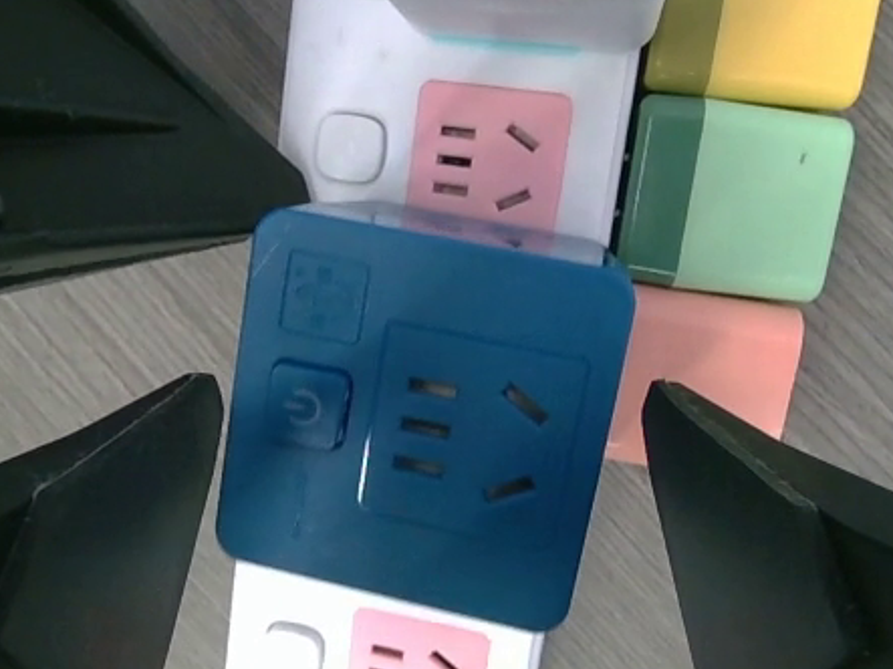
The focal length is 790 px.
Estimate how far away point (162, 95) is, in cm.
15.2
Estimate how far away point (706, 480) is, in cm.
11.3
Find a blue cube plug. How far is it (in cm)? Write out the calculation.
Position in the image: (432, 359)
Opposite edges: (236, 371), (603, 444)
Size in the image = √((603 − 236)² + (444 − 371)²) = 374 px
Physical size ≈ 5.8 cm
Depth = focal length × physical size / size in the image = 790 × 5.8 / 374 = 12.3 cm
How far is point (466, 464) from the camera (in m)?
0.120
